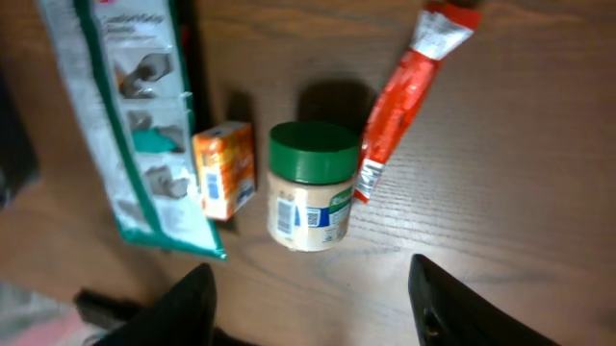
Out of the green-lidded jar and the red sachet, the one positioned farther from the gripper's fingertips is the red sachet.
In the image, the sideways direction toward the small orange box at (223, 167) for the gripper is left.
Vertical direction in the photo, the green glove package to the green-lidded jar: down.
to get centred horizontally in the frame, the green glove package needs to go right.
